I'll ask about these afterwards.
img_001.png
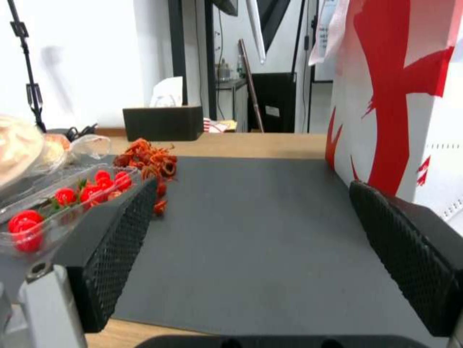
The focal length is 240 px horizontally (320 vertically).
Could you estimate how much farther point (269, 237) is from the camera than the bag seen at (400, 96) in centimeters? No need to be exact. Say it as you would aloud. six centimetres
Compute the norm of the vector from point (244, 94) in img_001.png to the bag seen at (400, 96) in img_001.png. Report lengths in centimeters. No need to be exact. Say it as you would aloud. two hundred twenty-six centimetres
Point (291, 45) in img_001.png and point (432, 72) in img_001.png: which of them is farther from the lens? point (291, 45) in img_001.png
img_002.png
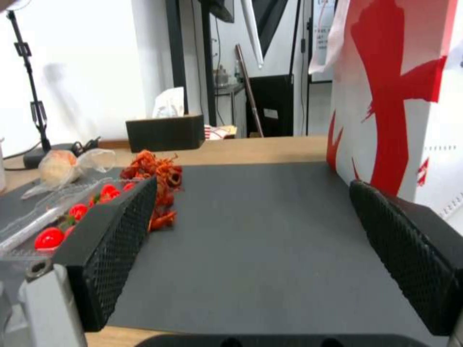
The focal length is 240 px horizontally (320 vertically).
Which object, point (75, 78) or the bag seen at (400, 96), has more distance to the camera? point (75, 78)
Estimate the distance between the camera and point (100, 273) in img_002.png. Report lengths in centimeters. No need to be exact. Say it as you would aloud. seven centimetres
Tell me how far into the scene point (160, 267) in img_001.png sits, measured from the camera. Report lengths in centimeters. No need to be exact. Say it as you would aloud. twenty-seven centimetres
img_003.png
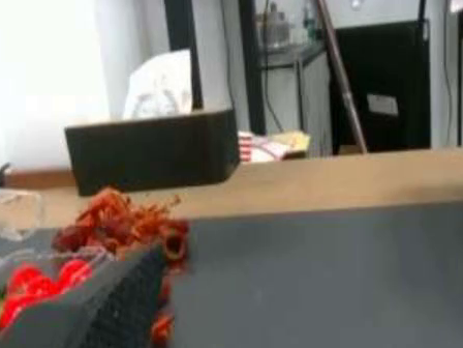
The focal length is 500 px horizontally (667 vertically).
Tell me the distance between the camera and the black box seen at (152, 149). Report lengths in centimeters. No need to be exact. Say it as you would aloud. seventy-eight centimetres
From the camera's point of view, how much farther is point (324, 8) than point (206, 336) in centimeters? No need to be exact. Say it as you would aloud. two hundred twenty-one centimetres
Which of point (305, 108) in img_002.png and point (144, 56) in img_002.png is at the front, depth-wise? point (144, 56) in img_002.png
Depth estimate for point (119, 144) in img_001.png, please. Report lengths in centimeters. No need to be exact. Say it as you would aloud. seventy-four centimetres
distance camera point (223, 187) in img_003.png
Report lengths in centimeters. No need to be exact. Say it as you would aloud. seventy-five centimetres
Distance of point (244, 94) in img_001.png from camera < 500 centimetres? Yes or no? yes
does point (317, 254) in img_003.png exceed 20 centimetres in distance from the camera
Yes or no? yes
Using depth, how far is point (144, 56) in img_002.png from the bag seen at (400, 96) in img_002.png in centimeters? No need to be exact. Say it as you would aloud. eighty-one centimetres
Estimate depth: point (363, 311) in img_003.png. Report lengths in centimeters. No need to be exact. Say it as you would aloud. thirty-seven centimetres
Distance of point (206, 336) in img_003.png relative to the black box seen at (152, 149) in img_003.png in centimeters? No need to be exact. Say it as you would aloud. forty-two centimetres
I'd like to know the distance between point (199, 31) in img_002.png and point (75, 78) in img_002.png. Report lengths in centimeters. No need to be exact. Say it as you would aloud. sixty-six centimetres
